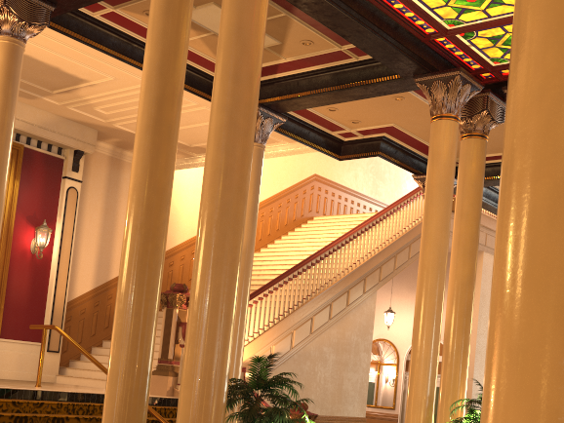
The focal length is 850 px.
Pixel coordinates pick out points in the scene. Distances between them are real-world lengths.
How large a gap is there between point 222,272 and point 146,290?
83 centimetres

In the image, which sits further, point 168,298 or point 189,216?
point 189,216

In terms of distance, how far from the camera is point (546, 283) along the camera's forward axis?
1.02m

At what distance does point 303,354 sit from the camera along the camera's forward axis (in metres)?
15.7

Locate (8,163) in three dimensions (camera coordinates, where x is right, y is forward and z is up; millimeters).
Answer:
(-3019, 9429, 523)

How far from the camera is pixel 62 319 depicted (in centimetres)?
1560

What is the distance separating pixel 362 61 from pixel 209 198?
18.9 ft

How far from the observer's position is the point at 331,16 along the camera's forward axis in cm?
956

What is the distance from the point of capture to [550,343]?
1000 mm

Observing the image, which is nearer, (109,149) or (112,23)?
(112,23)

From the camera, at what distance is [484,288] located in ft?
71.7

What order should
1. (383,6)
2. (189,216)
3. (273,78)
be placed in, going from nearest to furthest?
(383,6), (273,78), (189,216)

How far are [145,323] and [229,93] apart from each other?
1.87 m

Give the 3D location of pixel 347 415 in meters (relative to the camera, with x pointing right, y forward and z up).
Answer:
(1.40, 16.79, -4.12)

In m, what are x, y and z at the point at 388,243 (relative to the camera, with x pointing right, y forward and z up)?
(2.29, 18.16, -0.69)

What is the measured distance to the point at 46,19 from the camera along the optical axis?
9774 mm

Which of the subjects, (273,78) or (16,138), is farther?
(16,138)

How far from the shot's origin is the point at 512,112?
45.7 inches

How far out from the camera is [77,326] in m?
16.3

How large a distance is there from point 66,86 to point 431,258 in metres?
6.84

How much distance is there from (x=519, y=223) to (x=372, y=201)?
2383 centimetres

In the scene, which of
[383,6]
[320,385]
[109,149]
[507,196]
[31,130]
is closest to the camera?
[507,196]

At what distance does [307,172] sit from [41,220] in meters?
8.63
